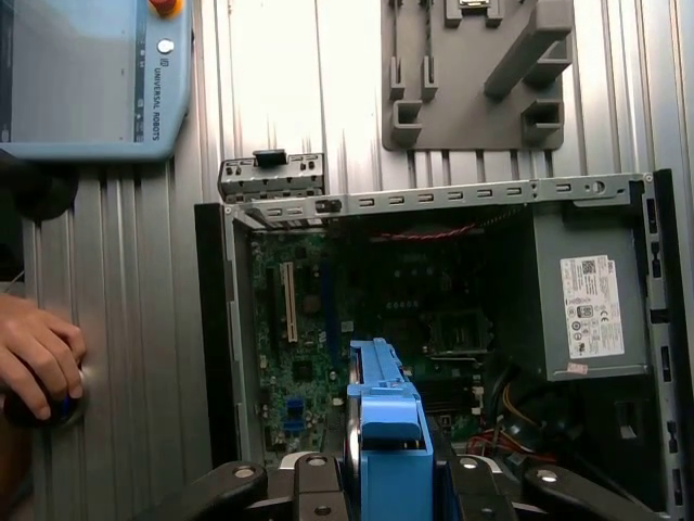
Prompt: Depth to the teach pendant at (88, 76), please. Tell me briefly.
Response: The teach pendant at (88, 76) is at a depth of 46.9 cm.

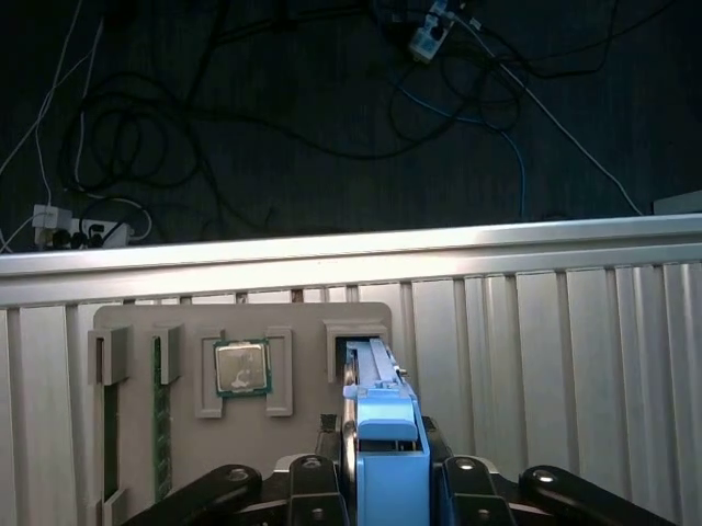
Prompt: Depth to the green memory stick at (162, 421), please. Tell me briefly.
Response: The green memory stick at (162, 421) is at a depth of 28.6 cm.

